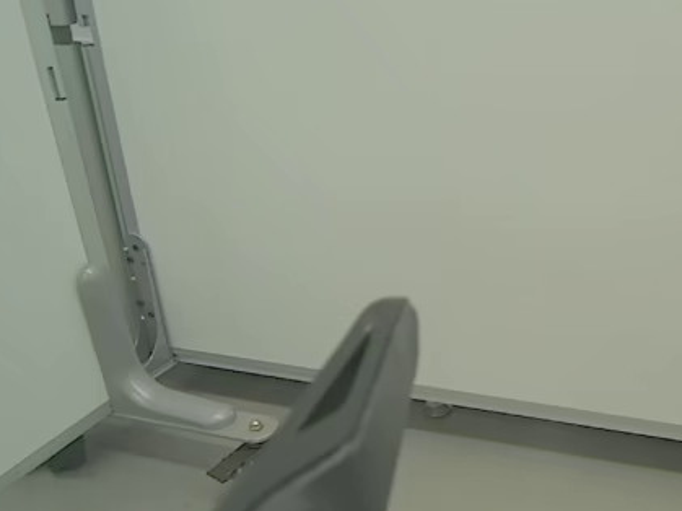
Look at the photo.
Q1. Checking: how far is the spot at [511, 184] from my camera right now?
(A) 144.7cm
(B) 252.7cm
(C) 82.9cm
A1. (C) 82.9cm

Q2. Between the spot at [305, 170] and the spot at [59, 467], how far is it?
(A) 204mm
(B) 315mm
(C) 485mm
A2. (C) 485mm

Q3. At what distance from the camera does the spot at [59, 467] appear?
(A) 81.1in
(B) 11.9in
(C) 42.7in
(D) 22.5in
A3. (C) 42.7in

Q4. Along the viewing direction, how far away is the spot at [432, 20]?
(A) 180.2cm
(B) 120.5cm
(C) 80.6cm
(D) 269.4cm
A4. (C) 80.6cm

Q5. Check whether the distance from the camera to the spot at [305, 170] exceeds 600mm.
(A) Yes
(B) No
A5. (A) Yes

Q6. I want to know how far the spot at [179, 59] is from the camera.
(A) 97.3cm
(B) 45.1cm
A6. (A) 97.3cm

